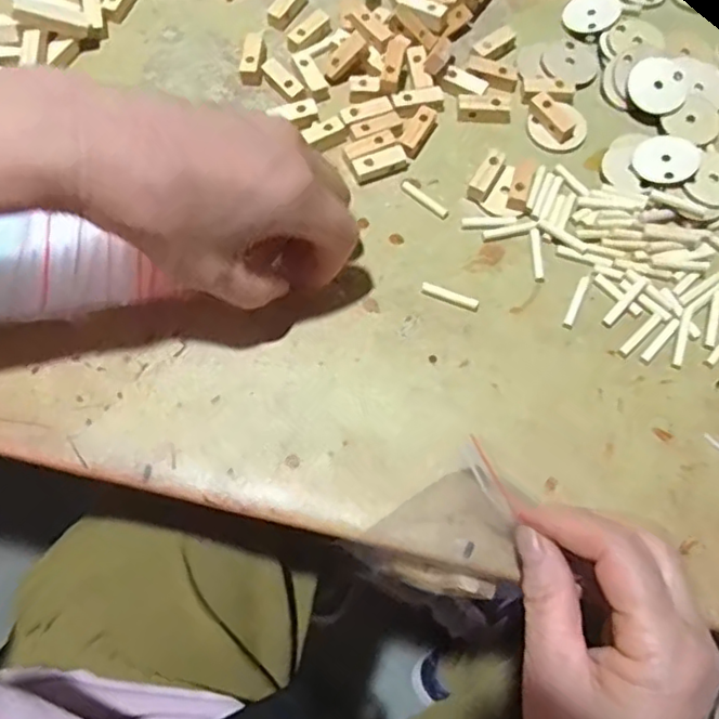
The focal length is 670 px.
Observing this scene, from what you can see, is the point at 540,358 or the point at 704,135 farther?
the point at 704,135

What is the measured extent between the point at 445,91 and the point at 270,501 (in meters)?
0.256

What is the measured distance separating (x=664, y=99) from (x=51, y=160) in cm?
33.3

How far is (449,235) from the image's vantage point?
1.205 feet

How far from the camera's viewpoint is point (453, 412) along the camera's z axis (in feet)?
1.086

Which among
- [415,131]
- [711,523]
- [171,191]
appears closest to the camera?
[171,191]

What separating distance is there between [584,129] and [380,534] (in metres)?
0.257

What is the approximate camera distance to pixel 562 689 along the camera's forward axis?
9.60 inches

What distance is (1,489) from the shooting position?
1092 mm

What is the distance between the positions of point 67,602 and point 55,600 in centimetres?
1.1

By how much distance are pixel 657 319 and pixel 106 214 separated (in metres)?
0.269

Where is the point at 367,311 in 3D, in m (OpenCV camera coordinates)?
(0.004, -0.025, 0.351)

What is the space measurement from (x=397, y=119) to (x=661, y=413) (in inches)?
8.49

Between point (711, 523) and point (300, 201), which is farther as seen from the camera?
point (711, 523)

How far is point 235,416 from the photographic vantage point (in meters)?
0.327

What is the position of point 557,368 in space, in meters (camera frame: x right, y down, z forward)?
(0.101, 0.005, 0.341)

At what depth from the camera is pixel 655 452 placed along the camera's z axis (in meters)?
0.323

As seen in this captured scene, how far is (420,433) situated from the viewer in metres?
0.326

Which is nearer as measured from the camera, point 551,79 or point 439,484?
point 439,484

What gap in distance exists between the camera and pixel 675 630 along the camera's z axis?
0.230 m

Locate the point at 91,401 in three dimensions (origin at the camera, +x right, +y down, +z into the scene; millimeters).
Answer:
(-133, 21, 330)

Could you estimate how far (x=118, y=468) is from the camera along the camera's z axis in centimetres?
31.8

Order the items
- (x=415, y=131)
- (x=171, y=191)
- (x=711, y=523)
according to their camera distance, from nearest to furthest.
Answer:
(x=171, y=191) → (x=711, y=523) → (x=415, y=131)
